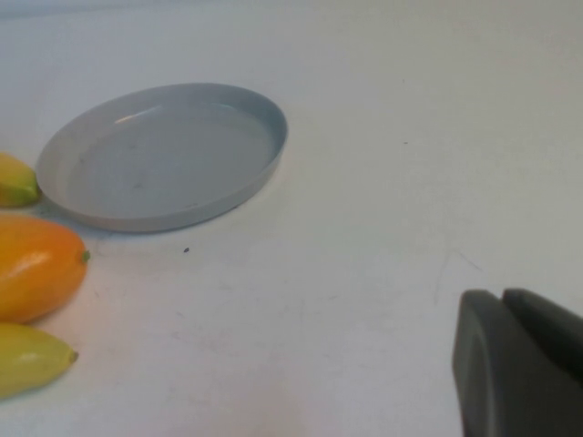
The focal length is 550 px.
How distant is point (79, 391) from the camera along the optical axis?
279 mm

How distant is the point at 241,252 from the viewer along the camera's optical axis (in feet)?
1.14

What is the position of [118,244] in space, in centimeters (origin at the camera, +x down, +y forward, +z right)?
(0.9, 36.4, -11.2)

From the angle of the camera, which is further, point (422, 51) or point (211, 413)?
point (422, 51)

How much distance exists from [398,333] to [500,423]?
0.22m

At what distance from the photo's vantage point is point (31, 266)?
0.28m

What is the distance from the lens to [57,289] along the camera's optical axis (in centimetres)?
29.2

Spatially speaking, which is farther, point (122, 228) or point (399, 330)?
point (122, 228)

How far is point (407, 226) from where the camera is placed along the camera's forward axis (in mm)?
351

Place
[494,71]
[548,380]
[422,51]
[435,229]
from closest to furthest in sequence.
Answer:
[548,380]
[435,229]
[494,71]
[422,51]

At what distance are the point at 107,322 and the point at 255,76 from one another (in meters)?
0.31

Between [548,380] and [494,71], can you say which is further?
[494,71]

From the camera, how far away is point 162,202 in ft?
1.28

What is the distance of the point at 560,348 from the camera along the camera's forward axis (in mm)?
90

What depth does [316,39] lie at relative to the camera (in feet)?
1.93

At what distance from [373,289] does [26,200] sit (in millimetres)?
254

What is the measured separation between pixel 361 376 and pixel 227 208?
0.15 metres

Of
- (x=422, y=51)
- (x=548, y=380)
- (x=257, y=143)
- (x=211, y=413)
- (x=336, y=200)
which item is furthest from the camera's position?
(x=422, y=51)

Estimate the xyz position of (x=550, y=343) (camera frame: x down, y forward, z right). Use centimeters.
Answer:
(1.9, 9.2, 4.3)

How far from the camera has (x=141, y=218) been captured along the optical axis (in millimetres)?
356

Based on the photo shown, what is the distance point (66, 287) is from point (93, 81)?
326 mm

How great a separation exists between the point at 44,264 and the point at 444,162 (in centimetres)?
27.1

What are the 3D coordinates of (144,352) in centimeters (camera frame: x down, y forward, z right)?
(6.5, 29.4, -7.7)
